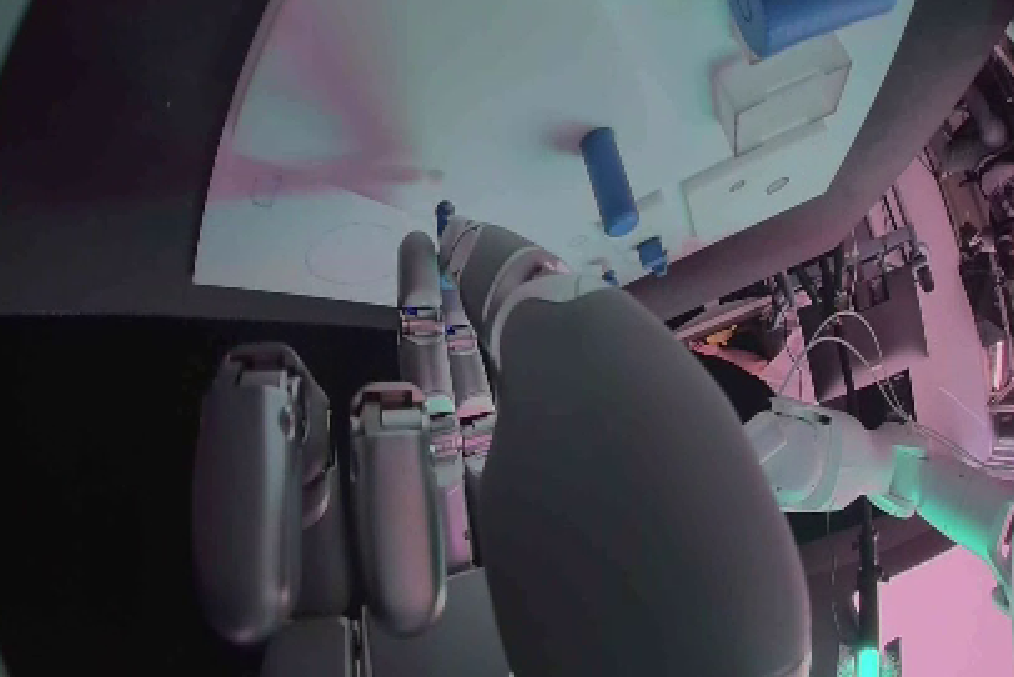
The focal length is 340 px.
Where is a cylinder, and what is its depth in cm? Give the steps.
Location: (605, 171)
Edges: (595, 130), (624, 233)
Size in pixels = √((624 - 595)² + (233 - 130)²) = 107 px
True size ≈ 4.2 cm
Distance = focal length · true size / size in pixels = 340 · 4.2 / 107 = 13.3 cm
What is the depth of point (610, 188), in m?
0.131
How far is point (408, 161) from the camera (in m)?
0.132
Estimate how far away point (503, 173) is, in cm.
16.5
